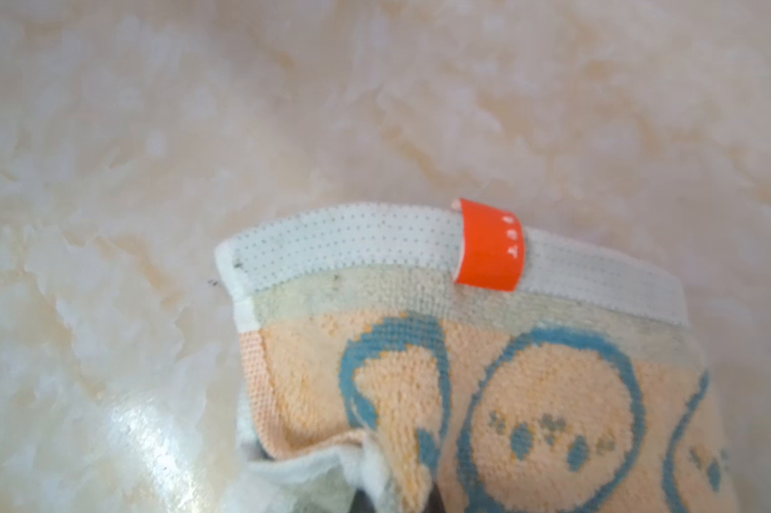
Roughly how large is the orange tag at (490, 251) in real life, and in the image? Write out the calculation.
Real size ≈ 1.8 cm
Edge pixels: (490, 289), (492, 207)
Size in the image = √((492 - 490)² + (289 - 207)²) = 82 px
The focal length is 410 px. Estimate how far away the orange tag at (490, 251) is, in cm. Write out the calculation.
Depth = focal length × real size / size in the image = 410 × 1.8 / 82 = 9.0 cm
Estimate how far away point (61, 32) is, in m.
0.255
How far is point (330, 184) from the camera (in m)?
0.220
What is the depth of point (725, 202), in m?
0.208
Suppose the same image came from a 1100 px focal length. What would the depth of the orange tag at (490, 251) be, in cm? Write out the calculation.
Depth = focal length × real size / size in the image = 1100 × 1.8 / 82 = 24.1 cm
